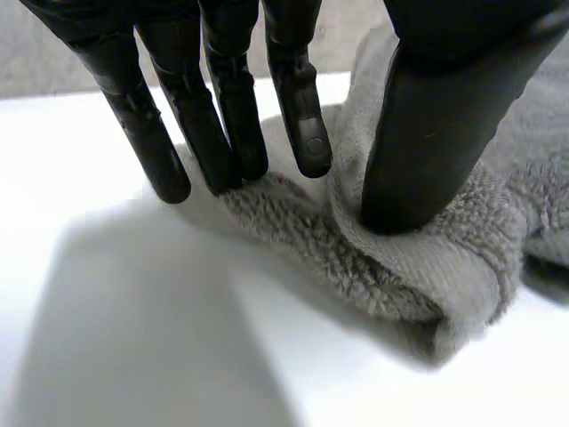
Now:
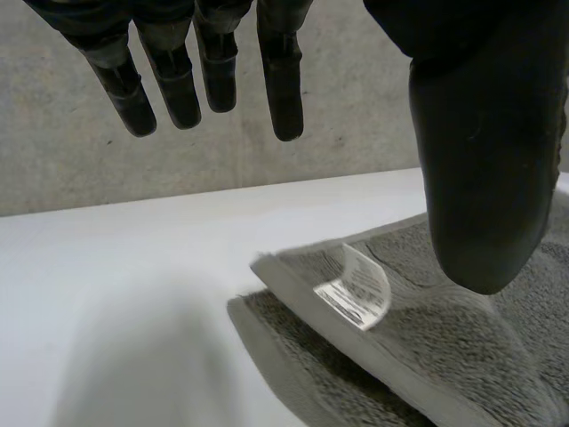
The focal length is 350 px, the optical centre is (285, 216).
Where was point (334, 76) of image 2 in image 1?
out of view
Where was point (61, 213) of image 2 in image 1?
out of view
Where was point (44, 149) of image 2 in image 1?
out of view
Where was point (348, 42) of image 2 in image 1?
out of view
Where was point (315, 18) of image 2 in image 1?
out of view
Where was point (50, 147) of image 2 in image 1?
out of view
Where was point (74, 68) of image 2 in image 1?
out of view
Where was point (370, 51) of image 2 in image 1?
out of view
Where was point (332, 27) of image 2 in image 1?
out of view
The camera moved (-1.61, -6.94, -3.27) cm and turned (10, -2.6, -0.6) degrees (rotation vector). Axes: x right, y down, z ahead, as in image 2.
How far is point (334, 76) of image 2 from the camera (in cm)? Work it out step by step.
Match in image 1: out of view, so can't triangulate
Estimated depth ≈ 66.2 cm
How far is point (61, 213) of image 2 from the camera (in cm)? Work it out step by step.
Match in image 1: out of view, so can't triangulate
Estimated depth ≈ 53.7 cm
